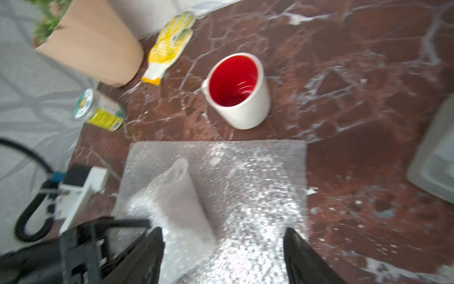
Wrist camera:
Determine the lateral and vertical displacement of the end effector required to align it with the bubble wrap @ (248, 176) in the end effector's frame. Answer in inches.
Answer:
The gripper should go 1.6 inches to the right and 2.9 inches down.
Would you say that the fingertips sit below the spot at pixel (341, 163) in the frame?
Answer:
Yes.
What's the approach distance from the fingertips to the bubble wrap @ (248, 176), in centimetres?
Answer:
Around 14.8 centimetres to go.
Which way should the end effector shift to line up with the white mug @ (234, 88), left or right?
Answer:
Right, as far as I can tell.
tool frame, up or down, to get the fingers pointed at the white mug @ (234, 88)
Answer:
To aim directly at the white mug @ (234, 88), the end effector must shift, in its own frame, up.
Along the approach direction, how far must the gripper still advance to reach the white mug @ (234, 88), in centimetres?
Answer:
22.7 centimetres in the pointing direction.
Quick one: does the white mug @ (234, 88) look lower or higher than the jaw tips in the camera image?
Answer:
In the camera image, the white mug @ (234, 88) appears higher than the jaw tips.
